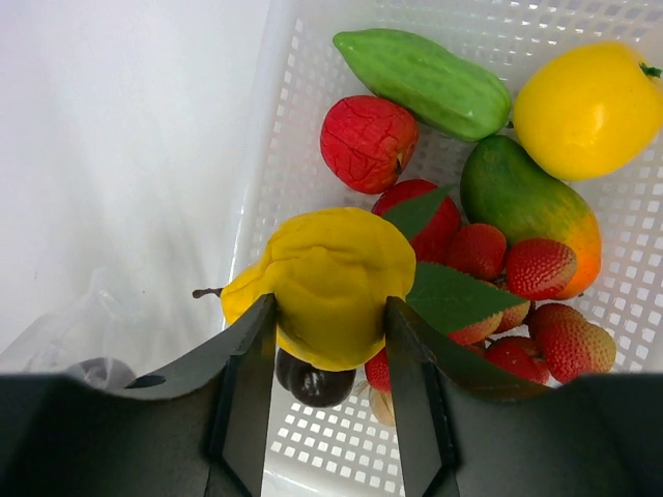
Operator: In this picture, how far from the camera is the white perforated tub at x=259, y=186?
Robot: 25.7 centimetres.
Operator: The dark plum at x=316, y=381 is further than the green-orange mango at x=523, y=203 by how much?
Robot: 4.3 centimetres.
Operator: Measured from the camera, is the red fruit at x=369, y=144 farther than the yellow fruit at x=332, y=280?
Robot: Yes.
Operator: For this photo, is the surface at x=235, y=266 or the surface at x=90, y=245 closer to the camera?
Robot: The surface at x=235, y=266.
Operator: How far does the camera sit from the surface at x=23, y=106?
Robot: 40.0 centimetres.
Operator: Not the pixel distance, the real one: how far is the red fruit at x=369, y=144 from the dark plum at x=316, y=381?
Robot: 17.4 centimetres.
